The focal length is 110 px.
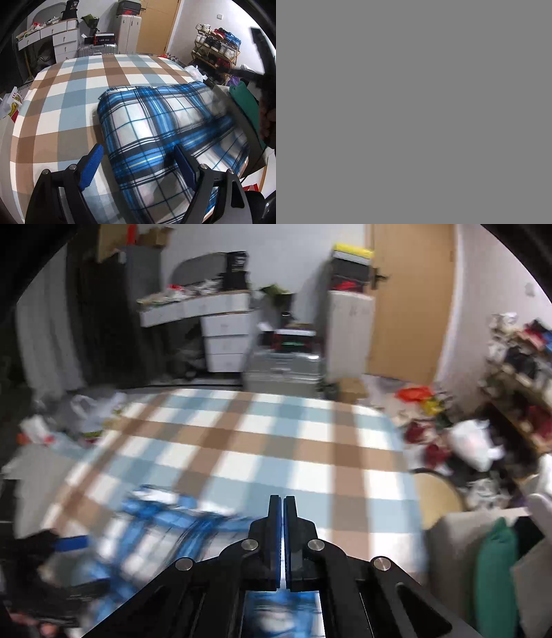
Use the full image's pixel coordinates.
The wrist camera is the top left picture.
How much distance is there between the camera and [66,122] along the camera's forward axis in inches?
7.22

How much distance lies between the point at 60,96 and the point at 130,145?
0.236 m

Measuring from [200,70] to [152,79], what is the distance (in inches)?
47.26

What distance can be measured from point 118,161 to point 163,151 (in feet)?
0.181

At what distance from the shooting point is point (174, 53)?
5.711ft

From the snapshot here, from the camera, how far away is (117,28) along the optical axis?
101.7 centimetres

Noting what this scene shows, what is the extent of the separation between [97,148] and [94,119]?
11.3cm

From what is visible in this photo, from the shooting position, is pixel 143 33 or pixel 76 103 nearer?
pixel 76 103

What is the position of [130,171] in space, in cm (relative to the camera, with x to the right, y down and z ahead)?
(-0.8, 5.8, 10.6)

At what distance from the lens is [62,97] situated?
0.225 meters

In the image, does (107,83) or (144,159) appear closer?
(144,159)

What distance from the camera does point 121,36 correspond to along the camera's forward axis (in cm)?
102.5

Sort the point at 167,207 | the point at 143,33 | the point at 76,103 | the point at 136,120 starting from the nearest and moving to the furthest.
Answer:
the point at 167,207 < the point at 136,120 < the point at 76,103 < the point at 143,33

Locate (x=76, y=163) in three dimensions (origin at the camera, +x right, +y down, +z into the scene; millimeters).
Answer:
(-97, 72, 141)

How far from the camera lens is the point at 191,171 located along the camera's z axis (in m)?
0.069

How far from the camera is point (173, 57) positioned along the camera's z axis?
5.251 feet

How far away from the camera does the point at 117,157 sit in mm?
119
